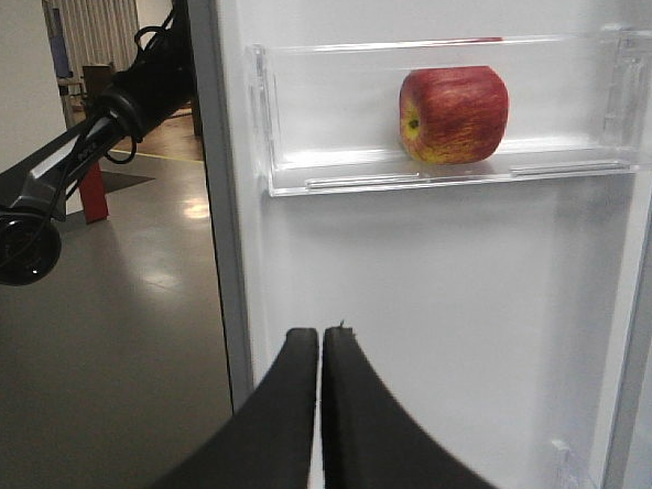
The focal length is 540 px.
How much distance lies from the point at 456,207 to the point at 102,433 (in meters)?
1.692

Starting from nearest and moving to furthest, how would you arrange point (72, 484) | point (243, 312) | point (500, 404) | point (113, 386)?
point (243, 312) → point (500, 404) → point (72, 484) → point (113, 386)

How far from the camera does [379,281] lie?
47.6cm

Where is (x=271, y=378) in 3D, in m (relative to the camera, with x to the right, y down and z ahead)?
(-0.009, 0.023, 0.094)

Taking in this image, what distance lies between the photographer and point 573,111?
426mm

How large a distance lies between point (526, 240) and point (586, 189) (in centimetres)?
6.4

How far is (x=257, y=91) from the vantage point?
0.375 metres

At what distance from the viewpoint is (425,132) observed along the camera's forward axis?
1.234ft

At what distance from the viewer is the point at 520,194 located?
0.461 meters

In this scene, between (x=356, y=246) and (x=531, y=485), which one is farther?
(x=531, y=485)

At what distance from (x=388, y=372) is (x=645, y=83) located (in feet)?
1.028

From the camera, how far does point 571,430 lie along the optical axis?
573 mm

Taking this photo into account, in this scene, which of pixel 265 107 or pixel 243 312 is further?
pixel 243 312

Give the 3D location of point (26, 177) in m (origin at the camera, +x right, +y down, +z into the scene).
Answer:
(-0.252, -0.056, 0.462)

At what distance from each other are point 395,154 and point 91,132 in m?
0.282

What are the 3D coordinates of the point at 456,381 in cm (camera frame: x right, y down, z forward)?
(12.5, 13.1, 53.2)

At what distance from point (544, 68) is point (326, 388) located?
38.6cm

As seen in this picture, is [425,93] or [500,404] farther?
[500,404]

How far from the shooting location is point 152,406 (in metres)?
1.895

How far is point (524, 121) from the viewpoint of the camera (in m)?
0.427

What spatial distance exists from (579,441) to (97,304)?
2.485m

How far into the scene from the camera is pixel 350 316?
48.5 cm

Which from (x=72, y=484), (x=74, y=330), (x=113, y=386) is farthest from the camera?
(x=74, y=330)
